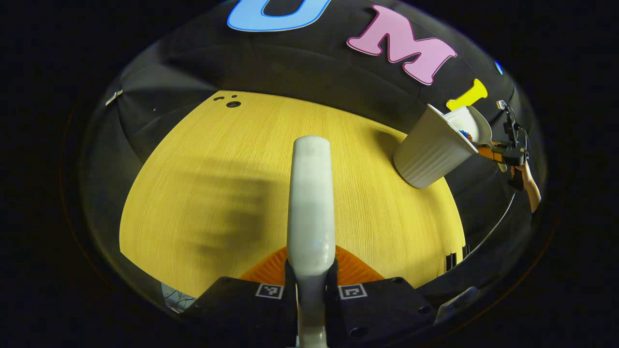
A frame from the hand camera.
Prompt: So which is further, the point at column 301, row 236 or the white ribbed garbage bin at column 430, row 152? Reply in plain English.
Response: Depth comparison of the point at column 301, row 236 and the white ribbed garbage bin at column 430, row 152: the farther is the white ribbed garbage bin at column 430, row 152.

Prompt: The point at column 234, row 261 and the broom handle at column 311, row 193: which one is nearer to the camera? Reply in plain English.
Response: In this photo, of the point at column 234, row 261 and the broom handle at column 311, row 193, the one closer to the camera is the broom handle at column 311, row 193.

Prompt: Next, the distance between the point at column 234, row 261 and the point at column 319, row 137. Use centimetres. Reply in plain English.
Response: The point at column 234, row 261 and the point at column 319, row 137 sit about 25.0 cm from each other.

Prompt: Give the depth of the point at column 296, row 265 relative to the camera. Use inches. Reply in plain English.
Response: Looking through the camera, the point at column 296, row 265 is about 3.8 in away.

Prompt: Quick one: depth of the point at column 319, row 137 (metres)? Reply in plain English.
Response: The estimated depth of the point at column 319, row 137 from the camera is 0.150 m.

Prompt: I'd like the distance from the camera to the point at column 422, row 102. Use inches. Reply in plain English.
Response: The range from the camera to the point at column 422, row 102 is 16.7 in.

